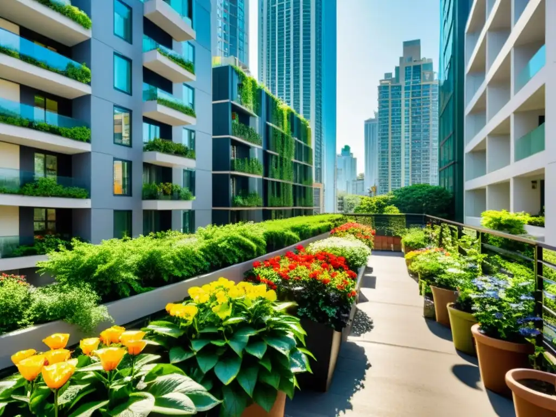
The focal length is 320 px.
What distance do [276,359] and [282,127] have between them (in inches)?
1205

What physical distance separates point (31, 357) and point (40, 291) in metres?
1.87

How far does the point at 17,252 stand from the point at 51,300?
37.7 feet

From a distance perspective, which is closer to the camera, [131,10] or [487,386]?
[487,386]

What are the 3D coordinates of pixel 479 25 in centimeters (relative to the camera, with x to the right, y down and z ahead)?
(1370, -1248, 2208)

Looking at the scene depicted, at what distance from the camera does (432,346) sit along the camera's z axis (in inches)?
195

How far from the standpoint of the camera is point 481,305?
3.86 metres

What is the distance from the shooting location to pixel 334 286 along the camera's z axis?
12.9 feet

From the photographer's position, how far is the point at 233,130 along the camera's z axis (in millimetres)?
23500

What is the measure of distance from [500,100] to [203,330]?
2128 cm

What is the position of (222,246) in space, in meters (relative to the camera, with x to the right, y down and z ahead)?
(-0.91, 0.62, 5.35)

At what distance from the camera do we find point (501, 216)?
42.1 ft

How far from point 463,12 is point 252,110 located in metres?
18.1

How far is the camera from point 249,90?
25.5 metres

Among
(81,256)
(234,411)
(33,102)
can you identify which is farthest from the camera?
(33,102)

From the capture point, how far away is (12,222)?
483 inches

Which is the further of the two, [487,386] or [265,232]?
[265,232]

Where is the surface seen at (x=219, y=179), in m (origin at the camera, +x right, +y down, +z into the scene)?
(-4.24, -2.09, 23.33)

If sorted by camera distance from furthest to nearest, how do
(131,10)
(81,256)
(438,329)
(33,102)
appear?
(131,10) → (33,102) → (438,329) → (81,256)

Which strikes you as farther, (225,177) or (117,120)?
(225,177)

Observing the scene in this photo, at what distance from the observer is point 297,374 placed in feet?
12.5

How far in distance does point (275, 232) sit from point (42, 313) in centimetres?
550

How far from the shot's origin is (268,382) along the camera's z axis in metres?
2.08
